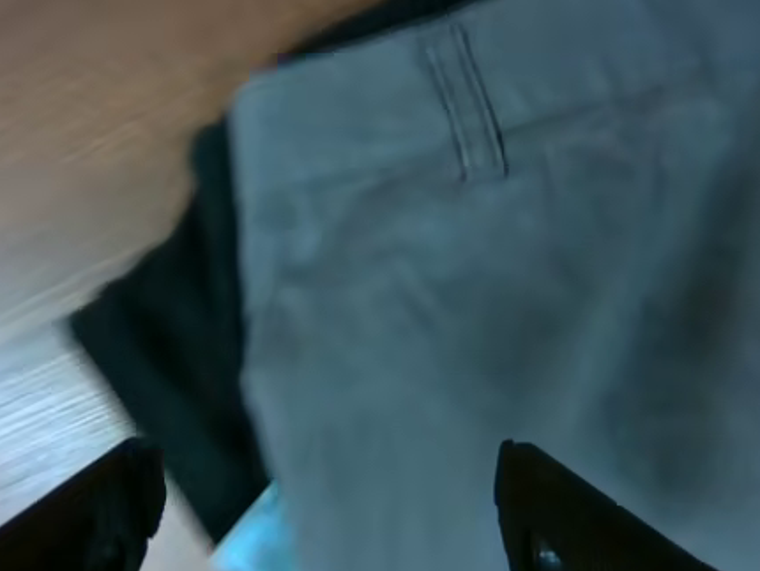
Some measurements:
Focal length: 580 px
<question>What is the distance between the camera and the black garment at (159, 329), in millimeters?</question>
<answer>190 millimeters</answer>
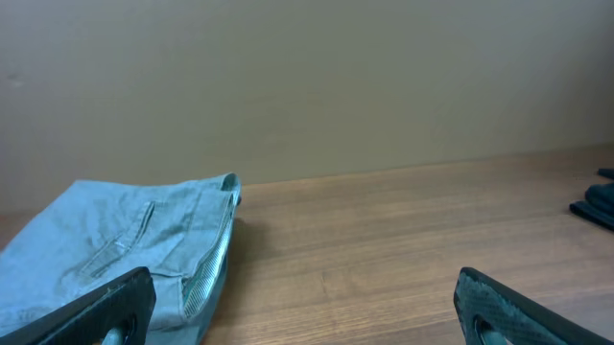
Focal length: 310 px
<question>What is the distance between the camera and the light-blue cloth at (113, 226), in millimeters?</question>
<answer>383 millimeters</answer>
